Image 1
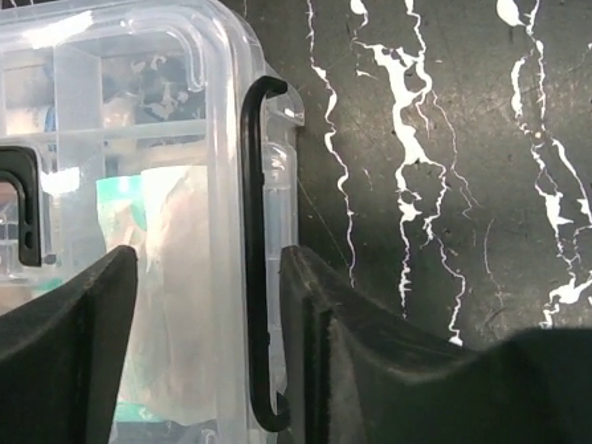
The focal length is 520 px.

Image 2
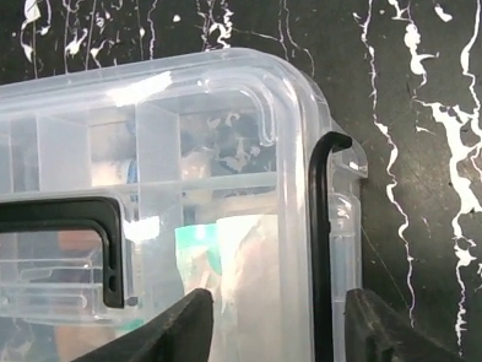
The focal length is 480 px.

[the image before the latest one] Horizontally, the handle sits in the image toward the left.
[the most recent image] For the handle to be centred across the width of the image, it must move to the right.
